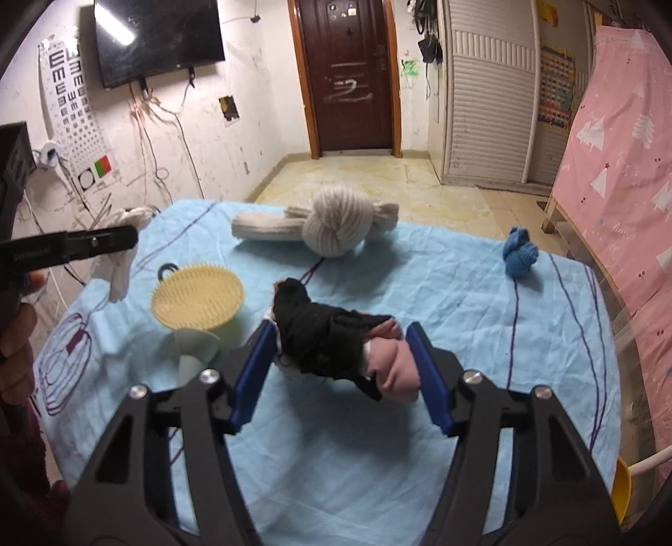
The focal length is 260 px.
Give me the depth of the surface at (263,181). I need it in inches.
It's roughly 81.7 inches from the lens.

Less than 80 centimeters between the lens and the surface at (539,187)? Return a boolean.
false

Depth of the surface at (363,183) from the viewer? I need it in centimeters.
Estimated at 195.7 centimeters.

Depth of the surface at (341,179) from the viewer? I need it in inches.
That's 80.1 inches.

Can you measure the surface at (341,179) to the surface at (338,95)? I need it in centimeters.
About 89.7 centimeters apart.

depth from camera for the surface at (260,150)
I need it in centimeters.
Maybe 197.8 centimeters.

